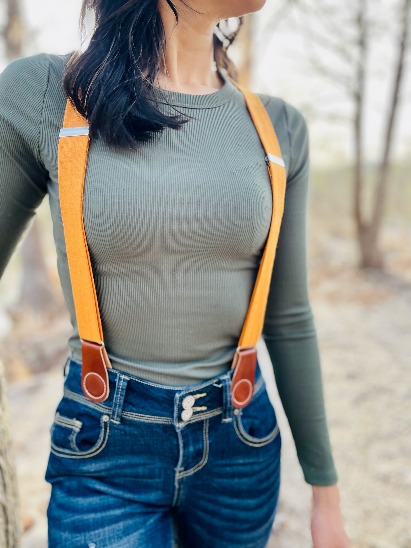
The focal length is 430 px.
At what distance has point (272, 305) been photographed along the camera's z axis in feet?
3.51

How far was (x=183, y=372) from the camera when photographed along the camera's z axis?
0.88 m

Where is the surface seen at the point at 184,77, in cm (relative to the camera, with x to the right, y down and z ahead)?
(-5, -47, 102)

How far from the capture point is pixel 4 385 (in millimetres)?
1142

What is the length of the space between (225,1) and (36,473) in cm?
262

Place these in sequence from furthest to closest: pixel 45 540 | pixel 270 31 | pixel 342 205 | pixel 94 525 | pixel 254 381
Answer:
1. pixel 342 205
2. pixel 270 31
3. pixel 45 540
4. pixel 254 381
5. pixel 94 525

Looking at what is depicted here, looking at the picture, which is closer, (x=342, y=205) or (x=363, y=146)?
(x=363, y=146)

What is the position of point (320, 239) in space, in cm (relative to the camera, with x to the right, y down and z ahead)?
(268, -80, 991)

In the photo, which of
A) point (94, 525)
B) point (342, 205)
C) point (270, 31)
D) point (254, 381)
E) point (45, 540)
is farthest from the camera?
point (342, 205)

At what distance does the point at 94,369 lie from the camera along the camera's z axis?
84cm

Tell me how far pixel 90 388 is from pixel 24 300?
23.4 feet

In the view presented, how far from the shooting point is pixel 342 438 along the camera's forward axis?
2.96 meters

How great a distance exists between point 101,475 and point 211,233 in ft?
1.71

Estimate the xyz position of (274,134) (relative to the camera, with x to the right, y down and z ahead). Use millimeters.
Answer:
(155, -315, 965)

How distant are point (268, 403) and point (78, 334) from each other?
48 centimetres

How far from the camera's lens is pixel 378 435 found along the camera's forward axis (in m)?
2.97

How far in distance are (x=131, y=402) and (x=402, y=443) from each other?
2674 millimetres

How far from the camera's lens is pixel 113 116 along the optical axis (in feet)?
2.70

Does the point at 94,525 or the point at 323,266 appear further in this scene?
the point at 323,266

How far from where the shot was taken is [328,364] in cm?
413

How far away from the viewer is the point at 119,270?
826 millimetres

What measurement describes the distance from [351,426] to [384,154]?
15.2 feet

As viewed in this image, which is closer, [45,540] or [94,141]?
[94,141]
